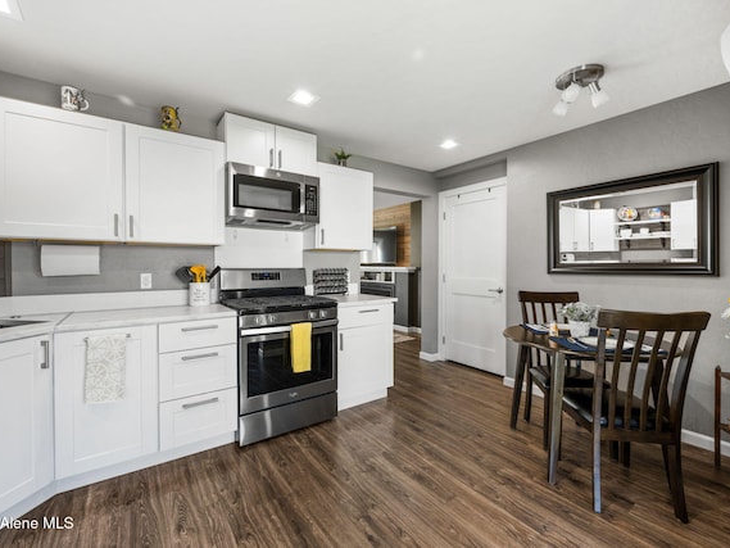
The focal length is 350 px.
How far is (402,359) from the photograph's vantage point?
4.67 m

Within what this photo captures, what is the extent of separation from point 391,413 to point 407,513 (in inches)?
46.9

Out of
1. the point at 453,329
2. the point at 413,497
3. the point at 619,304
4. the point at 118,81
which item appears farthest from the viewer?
the point at 453,329

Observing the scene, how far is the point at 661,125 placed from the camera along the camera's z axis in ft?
8.72

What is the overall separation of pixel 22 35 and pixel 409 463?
10.7 ft

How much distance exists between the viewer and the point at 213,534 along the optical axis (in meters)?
1.59

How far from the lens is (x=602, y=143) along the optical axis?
9.77 feet

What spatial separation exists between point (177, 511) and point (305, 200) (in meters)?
2.26

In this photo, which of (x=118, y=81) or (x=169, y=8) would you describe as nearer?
(x=169, y=8)

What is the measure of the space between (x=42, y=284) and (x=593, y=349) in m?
3.35

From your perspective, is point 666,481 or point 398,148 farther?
point 398,148

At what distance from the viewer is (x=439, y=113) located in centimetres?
280

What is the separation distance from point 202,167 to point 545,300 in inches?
113

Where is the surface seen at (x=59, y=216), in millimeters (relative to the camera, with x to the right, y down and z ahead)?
(-1858, -350, 2040)

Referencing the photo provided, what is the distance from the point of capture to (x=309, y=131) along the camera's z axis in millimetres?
3148

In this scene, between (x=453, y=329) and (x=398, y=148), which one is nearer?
(x=398, y=148)

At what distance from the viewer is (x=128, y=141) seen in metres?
2.25

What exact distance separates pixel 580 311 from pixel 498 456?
3.53 ft

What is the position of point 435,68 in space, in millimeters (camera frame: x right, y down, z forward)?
(432, -1269, 2170)

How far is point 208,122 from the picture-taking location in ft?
9.40

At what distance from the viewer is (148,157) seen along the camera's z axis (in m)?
2.32

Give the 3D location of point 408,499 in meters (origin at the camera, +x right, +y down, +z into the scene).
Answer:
(0.23, 1.21, 1.87)

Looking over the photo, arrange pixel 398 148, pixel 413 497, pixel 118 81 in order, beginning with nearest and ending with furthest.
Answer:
pixel 413 497 → pixel 118 81 → pixel 398 148
